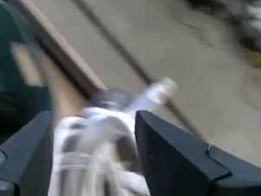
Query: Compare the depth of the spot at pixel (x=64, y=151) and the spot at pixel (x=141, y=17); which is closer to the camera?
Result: the spot at pixel (x=64, y=151)
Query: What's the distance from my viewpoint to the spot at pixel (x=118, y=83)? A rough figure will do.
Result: 174 centimetres
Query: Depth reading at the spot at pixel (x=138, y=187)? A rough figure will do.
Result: 32 centimetres
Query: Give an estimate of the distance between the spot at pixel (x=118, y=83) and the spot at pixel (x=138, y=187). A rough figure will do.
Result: 144 centimetres
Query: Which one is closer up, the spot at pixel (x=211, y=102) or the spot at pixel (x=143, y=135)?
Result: the spot at pixel (x=143, y=135)
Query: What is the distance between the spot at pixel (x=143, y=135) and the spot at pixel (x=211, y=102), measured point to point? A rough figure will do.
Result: 222 centimetres
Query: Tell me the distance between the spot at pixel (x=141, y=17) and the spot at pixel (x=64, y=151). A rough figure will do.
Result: 195 centimetres
